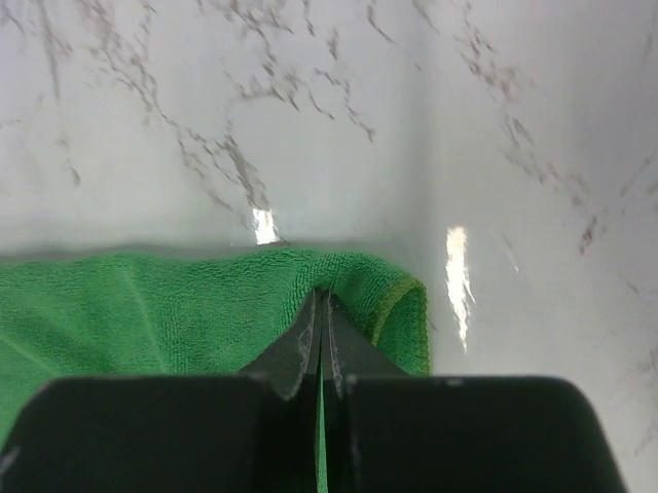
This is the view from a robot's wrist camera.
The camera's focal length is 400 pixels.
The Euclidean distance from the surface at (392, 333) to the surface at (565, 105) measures 10.1 centimeters.
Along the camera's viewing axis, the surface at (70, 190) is 17.4 centimeters out.
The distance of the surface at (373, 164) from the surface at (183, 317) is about 9.8 centimeters.
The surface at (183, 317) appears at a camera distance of 16.5 centimeters.
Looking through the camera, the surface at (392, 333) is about 15.8 centimeters away.
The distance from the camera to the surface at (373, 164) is 14.9 centimeters.
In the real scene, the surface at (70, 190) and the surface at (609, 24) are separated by 21.2 centimeters, point to point.
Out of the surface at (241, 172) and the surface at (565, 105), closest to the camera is the surface at (565, 105).
